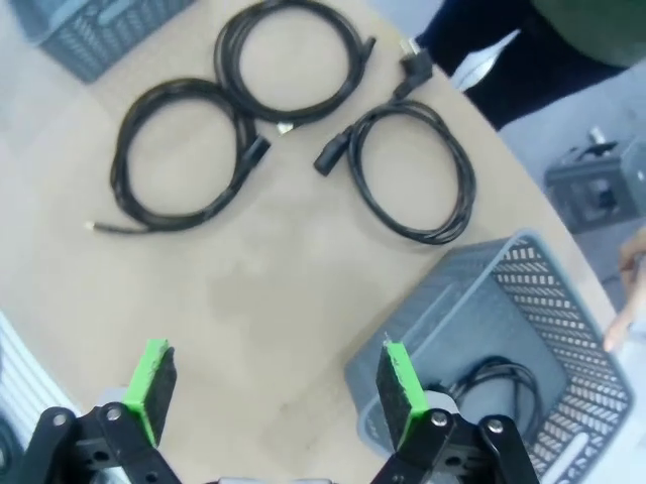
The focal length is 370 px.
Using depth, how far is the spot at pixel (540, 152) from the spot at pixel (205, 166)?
58.1 in
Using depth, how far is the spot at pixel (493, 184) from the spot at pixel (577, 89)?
15.9 in
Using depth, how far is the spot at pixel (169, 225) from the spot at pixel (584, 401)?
21.8 in
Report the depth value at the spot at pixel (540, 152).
53.0 in
